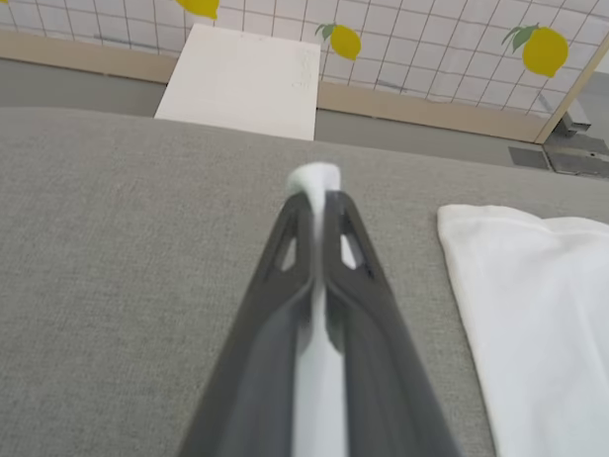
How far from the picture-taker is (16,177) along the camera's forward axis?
0.303 m

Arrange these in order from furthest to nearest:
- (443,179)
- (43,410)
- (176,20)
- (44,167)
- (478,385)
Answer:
(176,20), (443,179), (44,167), (478,385), (43,410)

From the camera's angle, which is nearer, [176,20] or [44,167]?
[44,167]

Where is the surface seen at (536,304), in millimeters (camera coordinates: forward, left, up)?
(289, -135, -43)

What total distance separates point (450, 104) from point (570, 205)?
1.877 feet

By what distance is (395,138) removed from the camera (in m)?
0.905

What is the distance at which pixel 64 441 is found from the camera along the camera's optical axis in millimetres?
223

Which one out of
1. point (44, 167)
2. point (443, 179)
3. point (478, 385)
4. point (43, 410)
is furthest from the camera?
point (443, 179)

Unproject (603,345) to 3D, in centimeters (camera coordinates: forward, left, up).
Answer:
(28.0, -16.8, -6.5)

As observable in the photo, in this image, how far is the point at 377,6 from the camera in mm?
734

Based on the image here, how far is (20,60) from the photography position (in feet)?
2.835

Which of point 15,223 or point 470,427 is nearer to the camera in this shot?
point 470,427

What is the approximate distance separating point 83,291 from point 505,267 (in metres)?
0.244

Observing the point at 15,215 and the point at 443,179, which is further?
the point at 443,179

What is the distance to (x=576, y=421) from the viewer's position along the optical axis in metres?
0.254

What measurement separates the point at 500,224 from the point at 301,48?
56.6 cm

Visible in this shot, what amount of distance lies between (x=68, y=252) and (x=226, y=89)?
47.6cm

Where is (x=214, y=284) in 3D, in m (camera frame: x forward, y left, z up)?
(0.275, 0.050, -0.030)

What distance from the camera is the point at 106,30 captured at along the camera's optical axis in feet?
2.607

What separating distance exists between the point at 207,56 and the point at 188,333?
1.923 ft

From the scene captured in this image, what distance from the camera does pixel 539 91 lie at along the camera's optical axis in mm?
846

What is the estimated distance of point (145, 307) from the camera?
0.862 ft

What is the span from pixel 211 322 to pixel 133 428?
0.197ft
